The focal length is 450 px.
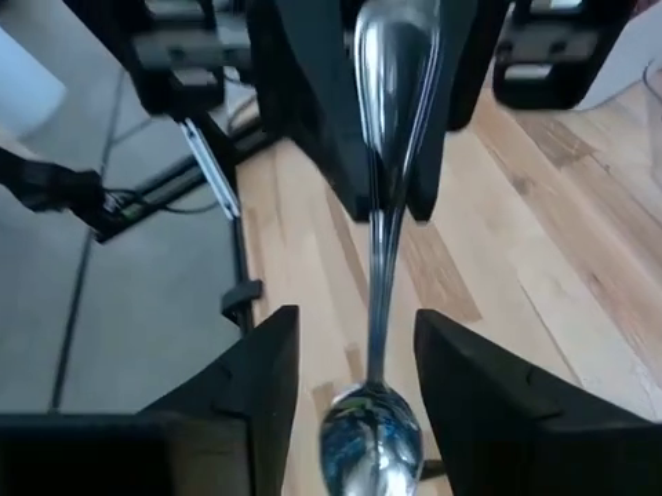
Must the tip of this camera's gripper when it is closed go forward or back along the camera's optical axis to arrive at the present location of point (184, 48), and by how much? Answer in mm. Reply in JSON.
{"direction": "forward", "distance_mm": 53}

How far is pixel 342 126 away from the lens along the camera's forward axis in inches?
4.86

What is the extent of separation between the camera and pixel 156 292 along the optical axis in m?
2.049

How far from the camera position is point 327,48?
0.132 meters

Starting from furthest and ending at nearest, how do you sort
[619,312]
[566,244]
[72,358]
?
[72,358], [566,244], [619,312]

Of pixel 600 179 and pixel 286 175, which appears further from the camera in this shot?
pixel 286 175

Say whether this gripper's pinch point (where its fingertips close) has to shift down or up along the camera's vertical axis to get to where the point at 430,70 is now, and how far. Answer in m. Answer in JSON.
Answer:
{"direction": "up", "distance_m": 0.069}

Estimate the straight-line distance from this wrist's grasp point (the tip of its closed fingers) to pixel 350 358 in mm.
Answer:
345

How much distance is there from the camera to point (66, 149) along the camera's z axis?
3559 mm

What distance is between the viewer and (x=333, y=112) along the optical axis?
0.411 feet

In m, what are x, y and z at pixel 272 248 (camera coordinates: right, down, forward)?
(-0.076, 0.001, 0.577)

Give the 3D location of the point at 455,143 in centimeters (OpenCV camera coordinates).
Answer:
(14.7, -12.3, 53.4)

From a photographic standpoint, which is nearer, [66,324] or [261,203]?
[261,203]

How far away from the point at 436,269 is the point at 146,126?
124.18 inches

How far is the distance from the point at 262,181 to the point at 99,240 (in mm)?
331

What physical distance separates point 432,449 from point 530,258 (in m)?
0.192

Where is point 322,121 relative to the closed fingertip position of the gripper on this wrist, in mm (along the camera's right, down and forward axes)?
(-10, -56, 23)

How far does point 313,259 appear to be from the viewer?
1.754ft

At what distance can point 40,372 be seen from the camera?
208.9 cm

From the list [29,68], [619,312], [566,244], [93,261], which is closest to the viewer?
[619,312]

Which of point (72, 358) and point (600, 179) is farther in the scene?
point (72, 358)

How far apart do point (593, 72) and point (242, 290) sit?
1.457ft

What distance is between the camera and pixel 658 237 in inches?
14.86

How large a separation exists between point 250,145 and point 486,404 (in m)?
0.682

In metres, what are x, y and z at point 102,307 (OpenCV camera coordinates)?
(-1.121, 0.295, 2.162)

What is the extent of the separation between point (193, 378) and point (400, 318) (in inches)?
15.28

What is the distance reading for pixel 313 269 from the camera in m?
0.527
